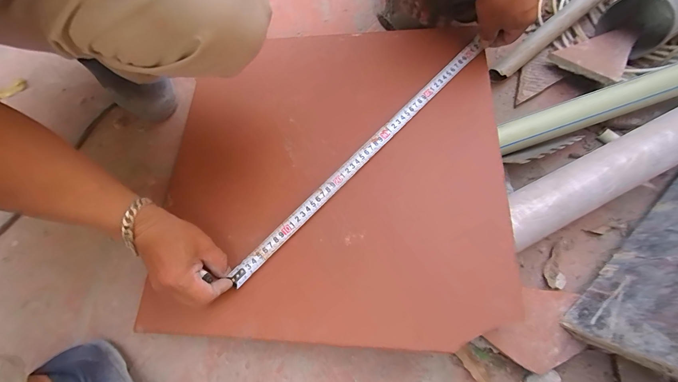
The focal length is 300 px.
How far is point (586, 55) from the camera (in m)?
0.522
